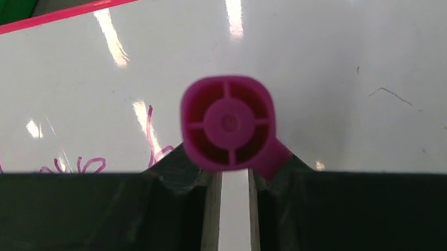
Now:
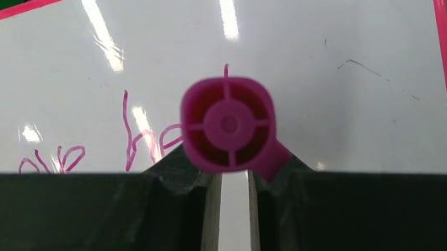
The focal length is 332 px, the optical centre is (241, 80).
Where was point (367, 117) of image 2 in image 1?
[396, 146]
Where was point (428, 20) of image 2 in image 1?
out of view
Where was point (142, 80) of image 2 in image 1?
[168, 96]
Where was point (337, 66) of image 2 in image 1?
[369, 94]
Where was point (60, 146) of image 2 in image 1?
[80, 157]
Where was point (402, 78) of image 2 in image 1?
[435, 109]
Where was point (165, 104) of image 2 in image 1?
hidden
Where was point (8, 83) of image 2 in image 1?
[30, 92]
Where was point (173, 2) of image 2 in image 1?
[204, 21]
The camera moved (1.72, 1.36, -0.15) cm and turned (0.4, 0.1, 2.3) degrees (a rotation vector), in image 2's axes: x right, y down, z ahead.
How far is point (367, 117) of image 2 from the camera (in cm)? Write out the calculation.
Match in image 1: (396, 146)
Lens distortion: small
Without the rotation = (396, 146) rotated by (-0.4, -0.1, -2.3) degrees = (398, 142)
Parallax in x = 398 - 367 = 31 px
Pixels from centre = 398 - 241 = 157 px
Depth = (focal length * move right - pixels from centre * move ahead) / parallax = (332 * 1.72 - 157 * (-0.15)) / 31 = (571.04 - (-23.55)) / 31 = 594.59 / 31 = 19.2 cm
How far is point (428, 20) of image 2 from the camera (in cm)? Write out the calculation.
Match in image 1: out of view, so can't triangulate
Depth ≈ 16.9 cm
